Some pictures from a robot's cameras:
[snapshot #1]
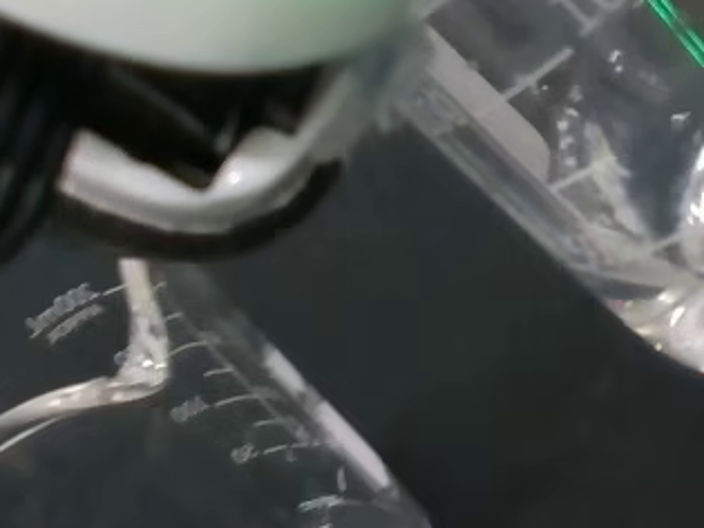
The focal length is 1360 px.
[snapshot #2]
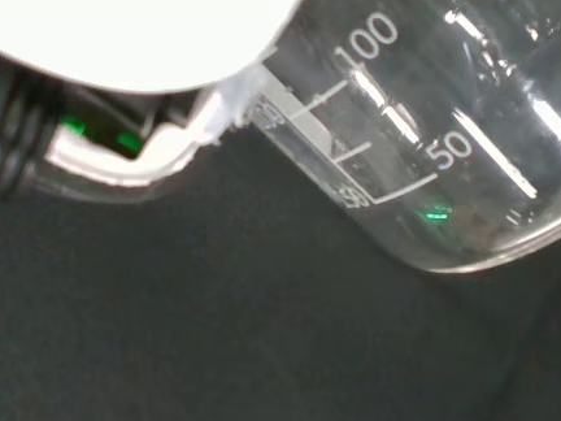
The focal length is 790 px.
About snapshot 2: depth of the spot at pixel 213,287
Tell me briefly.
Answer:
Roughly 278 millimetres from the viewpoint.
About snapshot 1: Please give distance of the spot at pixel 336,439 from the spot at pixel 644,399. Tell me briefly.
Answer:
About 64 millimetres.
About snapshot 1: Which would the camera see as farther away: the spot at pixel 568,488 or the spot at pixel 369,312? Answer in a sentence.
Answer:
That's the spot at pixel 369,312.
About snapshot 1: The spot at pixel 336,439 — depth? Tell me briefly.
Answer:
Maybe 280 millimetres.
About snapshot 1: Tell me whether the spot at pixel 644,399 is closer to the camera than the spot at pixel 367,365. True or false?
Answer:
True
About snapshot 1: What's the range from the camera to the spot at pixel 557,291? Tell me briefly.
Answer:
299 millimetres from the camera.
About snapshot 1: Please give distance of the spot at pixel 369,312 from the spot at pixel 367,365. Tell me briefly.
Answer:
18 millimetres or so.
